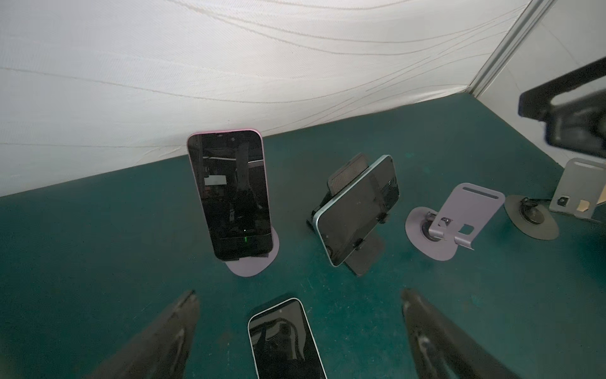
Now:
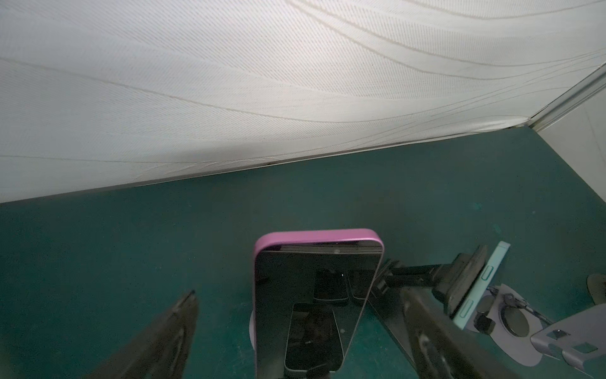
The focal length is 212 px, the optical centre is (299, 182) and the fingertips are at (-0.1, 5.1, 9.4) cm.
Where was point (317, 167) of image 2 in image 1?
[279, 140]
